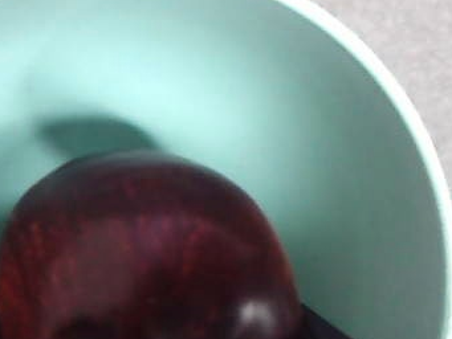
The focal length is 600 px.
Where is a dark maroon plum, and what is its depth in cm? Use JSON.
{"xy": [145, 294], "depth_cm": 9.7}
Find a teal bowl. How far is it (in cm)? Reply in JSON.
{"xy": [188, 56], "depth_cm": 13.7}
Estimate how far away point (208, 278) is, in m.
0.100
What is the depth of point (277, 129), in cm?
14.3
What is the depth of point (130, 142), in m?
0.160
